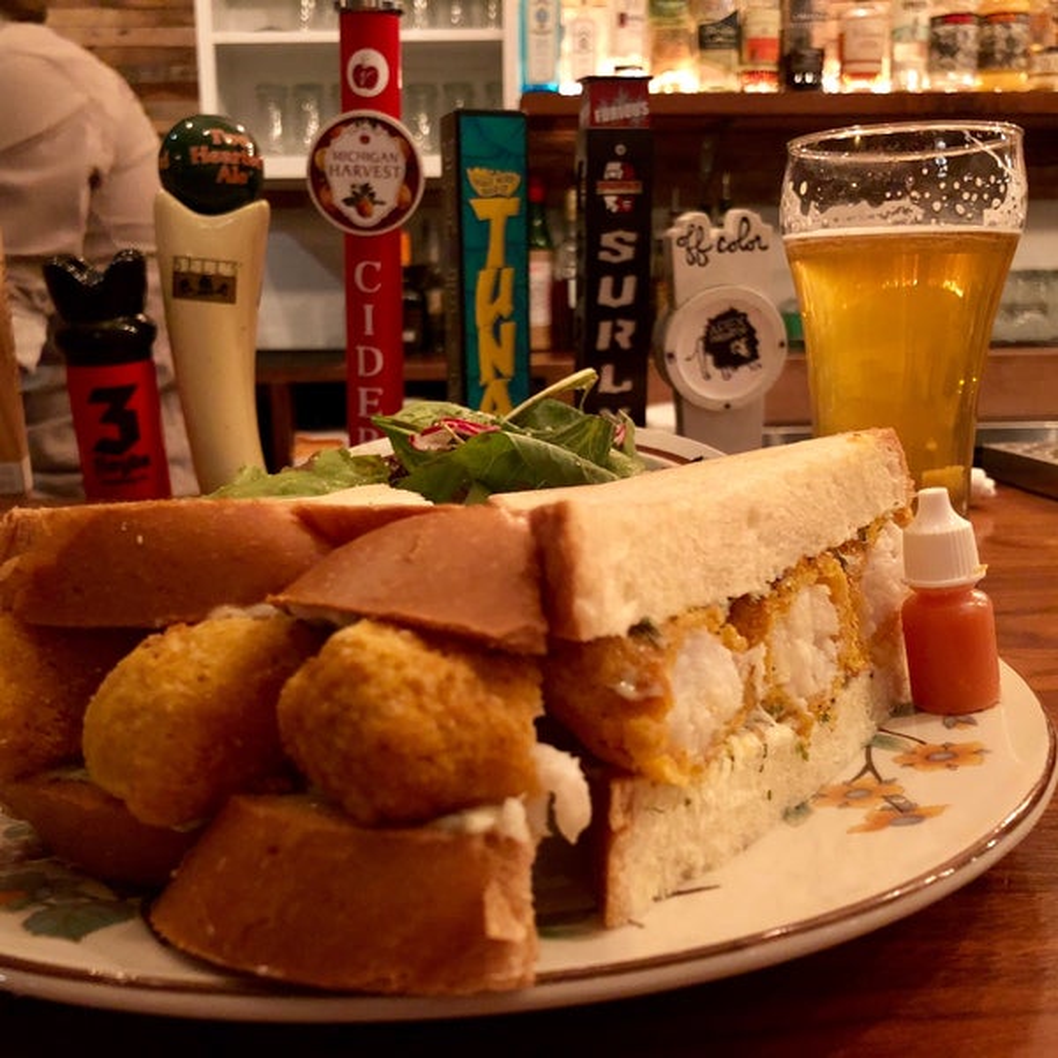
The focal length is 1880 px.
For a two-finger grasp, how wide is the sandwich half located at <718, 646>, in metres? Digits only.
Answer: 0.118
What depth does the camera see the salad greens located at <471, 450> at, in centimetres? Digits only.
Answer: 53.4
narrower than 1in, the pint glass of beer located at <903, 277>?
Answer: no
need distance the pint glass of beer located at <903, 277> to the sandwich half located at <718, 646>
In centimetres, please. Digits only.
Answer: 26.1
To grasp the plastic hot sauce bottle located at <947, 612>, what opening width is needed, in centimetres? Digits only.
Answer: 2.3
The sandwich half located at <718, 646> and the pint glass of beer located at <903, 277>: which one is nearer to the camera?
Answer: sandwich half
